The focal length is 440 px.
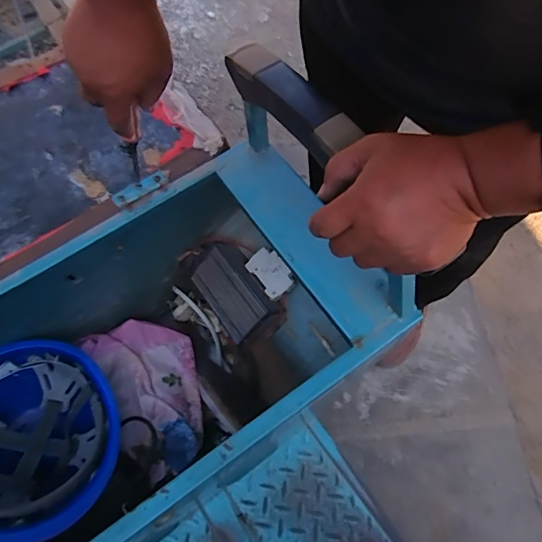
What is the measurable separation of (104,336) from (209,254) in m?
0.224

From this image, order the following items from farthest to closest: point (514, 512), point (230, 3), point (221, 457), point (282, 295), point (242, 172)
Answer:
point (230, 3) → point (514, 512) → point (282, 295) → point (242, 172) → point (221, 457)

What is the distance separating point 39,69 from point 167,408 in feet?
1.842

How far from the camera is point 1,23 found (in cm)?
118.8

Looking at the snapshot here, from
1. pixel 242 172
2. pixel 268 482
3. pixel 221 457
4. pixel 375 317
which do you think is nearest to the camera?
pixel 221 457

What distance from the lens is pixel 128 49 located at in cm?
38.0

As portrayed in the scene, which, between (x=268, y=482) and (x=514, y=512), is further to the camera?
(x=514, y=512)

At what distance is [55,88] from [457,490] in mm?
1062

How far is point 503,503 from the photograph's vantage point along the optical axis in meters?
0.907

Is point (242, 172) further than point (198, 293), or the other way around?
point (198, 293)

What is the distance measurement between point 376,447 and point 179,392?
1.668 ft

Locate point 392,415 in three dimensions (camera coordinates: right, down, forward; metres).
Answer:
(0.276, 0.329, 1.005)

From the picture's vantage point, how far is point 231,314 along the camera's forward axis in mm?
673

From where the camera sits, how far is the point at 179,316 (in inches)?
31.01

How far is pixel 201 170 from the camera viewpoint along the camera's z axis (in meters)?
0.582

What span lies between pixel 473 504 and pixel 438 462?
9.9 cm

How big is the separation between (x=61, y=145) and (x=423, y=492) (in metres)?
0.941

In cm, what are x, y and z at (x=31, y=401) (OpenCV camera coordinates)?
(-36.3, 19.8, 66.8)

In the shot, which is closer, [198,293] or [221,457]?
[221,457]

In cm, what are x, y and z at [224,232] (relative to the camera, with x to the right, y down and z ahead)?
(-7.7, -6.4, 72.7)

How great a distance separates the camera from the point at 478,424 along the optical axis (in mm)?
975

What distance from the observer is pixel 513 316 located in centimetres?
107.6

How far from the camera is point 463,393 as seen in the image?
1.007m
